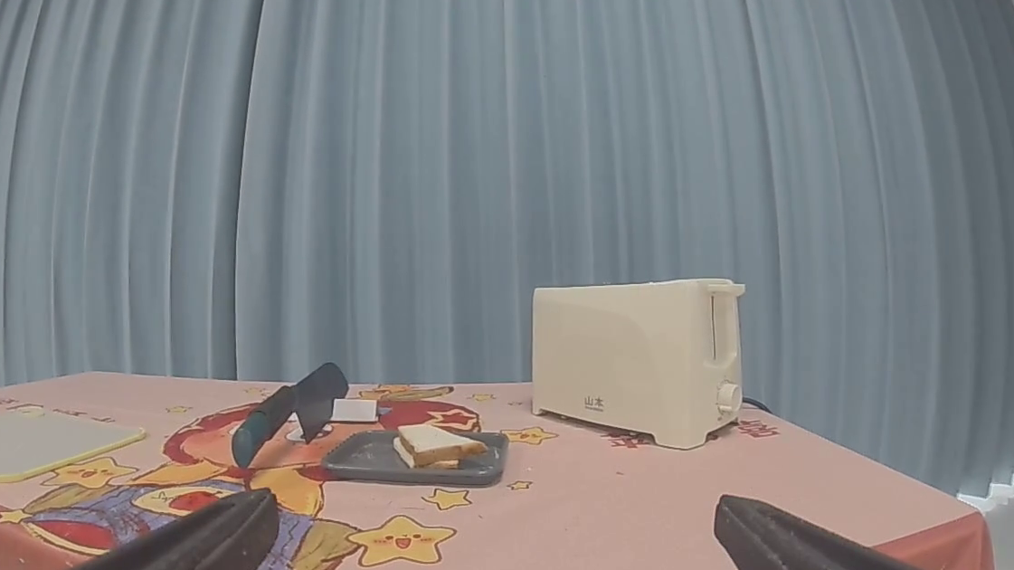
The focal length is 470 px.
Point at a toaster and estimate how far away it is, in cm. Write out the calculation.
Pixel: (641, 358)
Endpoints: (636, 432), (638, 283)
Apparent span = sqrt((638 - 636)^2 + (432 - 283)^2) = 149 px
Real span ≈ 14.9 cm
Distance from the camera = focal length * real span / apparent span = 470 * 14.9 / 149 = 47.0 cm
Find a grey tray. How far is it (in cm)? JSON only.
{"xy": [358, 460], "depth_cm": 39.2}
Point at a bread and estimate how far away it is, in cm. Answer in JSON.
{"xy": [424, 445], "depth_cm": 38.4}
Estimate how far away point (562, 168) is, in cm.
128.2
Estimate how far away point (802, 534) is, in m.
0.074
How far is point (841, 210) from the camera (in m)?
1.244
